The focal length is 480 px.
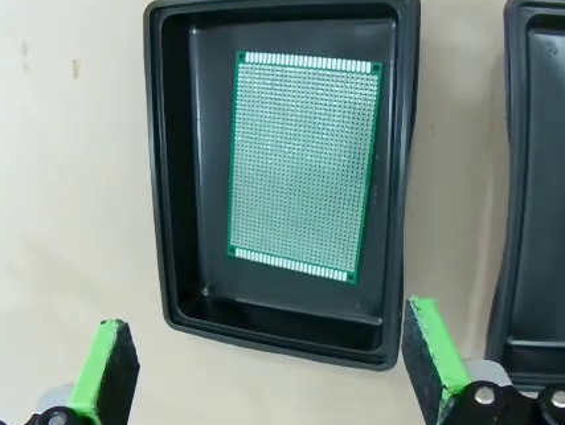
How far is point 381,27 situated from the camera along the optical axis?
0.216m

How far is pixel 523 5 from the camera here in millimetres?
167

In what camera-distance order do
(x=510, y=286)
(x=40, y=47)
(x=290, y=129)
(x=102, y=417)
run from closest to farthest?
(x=102, y=417) < (x=510, y=286) < (x=290, y=129) < (x=40, y=47)

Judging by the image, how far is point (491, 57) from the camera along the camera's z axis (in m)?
0.203

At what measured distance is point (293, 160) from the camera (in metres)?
0.254

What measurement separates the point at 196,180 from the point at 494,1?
0.187 meters

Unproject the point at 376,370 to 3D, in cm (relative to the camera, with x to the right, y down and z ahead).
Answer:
(4.8, 8.2, 23.8)

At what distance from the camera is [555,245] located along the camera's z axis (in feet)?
0.703

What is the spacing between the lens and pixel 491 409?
0.292ft

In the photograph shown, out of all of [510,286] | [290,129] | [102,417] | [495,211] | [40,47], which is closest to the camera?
[102,417]

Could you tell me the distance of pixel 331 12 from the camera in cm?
21.3

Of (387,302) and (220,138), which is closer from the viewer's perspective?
(387,302)

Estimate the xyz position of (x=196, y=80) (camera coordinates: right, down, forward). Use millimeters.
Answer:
(-48, -73, 257)

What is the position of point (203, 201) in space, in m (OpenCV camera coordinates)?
(-0.046, -0.006, 0.278)

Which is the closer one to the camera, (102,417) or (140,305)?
(102,417)

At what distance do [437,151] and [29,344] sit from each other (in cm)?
38.9

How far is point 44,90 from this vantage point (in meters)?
0.306

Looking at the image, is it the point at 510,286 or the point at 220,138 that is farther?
the point at 220,138

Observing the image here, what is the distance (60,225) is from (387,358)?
0.819 ft

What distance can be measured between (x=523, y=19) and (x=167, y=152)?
0.186m

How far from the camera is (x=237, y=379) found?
31.2 centimetres

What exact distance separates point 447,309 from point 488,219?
0.180ft

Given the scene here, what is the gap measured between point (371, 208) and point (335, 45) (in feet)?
0.279
